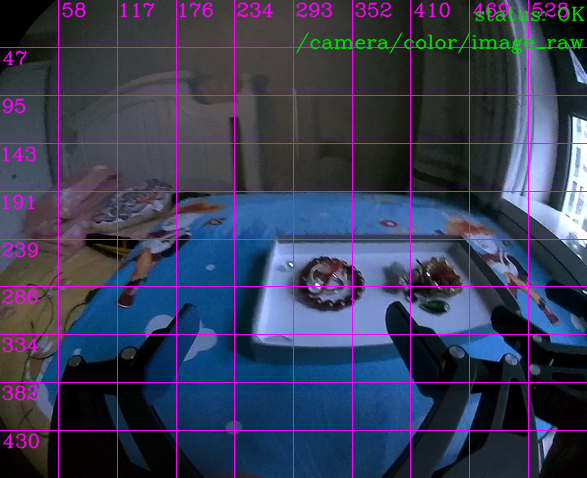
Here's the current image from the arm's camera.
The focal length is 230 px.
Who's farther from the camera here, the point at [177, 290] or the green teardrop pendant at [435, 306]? the point at [177, 290]
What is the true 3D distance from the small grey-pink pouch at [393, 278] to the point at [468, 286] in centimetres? 11.7 centimetres
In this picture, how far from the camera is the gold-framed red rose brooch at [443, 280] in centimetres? 22.5 centimetres
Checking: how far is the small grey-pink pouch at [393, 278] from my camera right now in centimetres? 25.7 centimetres
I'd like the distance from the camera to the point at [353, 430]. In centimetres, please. 11.9 centimetres
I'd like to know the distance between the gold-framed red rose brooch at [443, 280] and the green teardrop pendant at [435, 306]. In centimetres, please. 3.7 centimetres
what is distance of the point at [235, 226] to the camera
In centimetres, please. 40.3 centimetres
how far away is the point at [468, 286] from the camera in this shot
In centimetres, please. 23.4 centimetres
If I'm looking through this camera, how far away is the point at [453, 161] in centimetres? 58.1 centimetres
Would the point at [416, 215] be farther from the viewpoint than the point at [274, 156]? no
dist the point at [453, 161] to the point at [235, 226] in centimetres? 70.6 centimetres
